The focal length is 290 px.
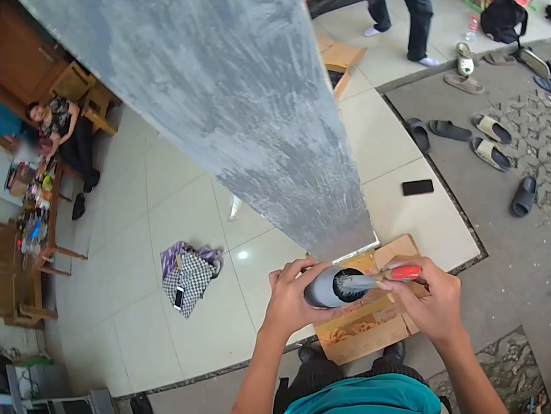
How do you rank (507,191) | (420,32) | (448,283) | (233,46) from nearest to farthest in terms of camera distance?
(448,283)
(233,46)
(507,191)
(420,32)

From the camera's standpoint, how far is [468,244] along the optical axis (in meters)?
1.134

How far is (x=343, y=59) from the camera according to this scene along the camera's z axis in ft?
5.298

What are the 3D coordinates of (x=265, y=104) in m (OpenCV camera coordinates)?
(-0.021, -0.155, 0.422)

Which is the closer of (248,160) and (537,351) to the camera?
(248,160)

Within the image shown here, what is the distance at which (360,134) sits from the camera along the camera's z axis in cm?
149.8

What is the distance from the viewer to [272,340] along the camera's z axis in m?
0.412

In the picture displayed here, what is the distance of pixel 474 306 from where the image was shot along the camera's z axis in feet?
3.513

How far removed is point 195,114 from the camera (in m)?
0.396

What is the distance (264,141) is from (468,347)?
0.447 meters

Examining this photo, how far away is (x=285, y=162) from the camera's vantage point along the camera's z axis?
1.823 feet

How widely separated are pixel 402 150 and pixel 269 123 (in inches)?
44.79

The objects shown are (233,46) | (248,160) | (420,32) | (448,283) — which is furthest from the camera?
(420,32)

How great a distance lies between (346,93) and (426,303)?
159.2 centimetres

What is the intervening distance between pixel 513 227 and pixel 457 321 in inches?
48.98

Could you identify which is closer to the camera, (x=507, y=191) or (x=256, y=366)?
(x=256, y=366)

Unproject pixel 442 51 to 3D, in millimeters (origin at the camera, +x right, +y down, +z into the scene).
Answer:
(997, -1042, 1433)

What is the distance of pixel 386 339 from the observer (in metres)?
1.109

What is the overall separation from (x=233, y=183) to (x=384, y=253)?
2.874ft

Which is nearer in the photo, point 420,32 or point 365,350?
point 365,350

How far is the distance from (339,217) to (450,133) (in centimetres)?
99.0

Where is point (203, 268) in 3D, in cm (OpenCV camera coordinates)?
(-42.2, 33.5, 159.0)

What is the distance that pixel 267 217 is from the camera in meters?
0.721
